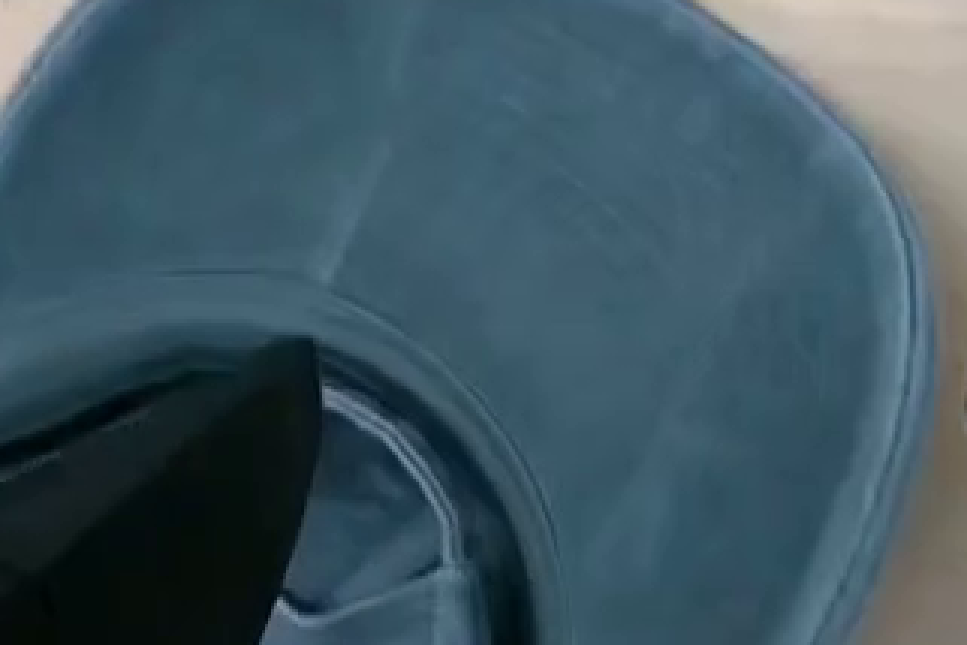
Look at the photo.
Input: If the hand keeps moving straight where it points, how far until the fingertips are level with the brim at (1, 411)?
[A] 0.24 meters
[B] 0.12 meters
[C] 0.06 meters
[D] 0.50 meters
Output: [C] 0.06 meters
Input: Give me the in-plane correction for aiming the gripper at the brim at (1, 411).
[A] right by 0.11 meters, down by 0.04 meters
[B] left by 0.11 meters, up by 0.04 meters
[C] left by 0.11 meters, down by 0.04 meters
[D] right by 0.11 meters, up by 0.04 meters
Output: [C] left by 0.11 meters, down by 0.04 meters
